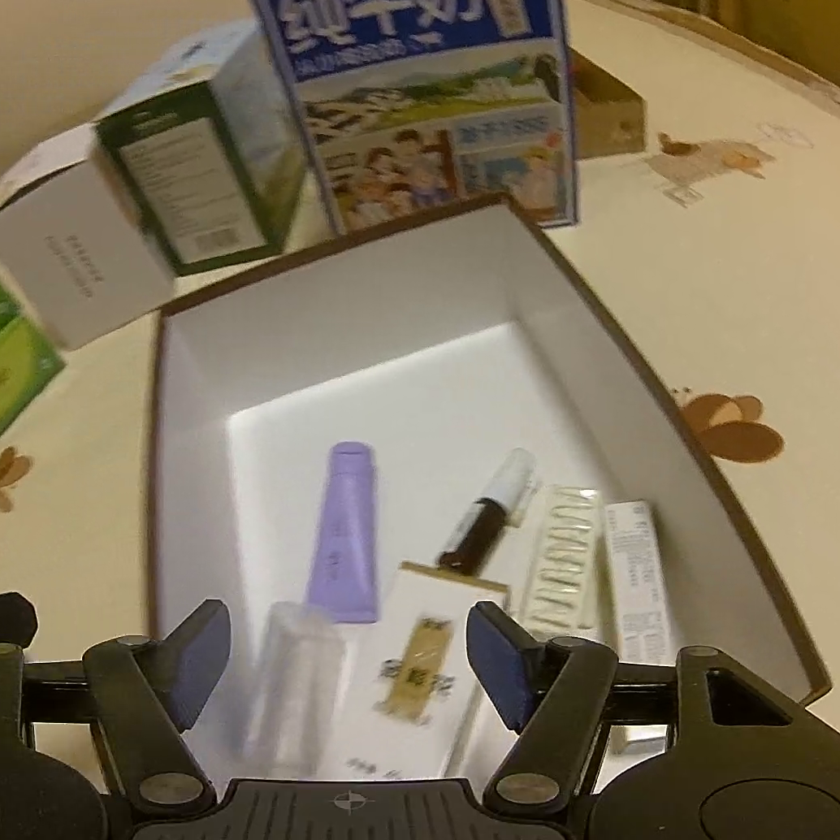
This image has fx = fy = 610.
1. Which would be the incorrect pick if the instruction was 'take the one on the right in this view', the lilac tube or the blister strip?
The lilac tube
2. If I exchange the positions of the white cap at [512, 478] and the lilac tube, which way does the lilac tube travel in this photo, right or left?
Right
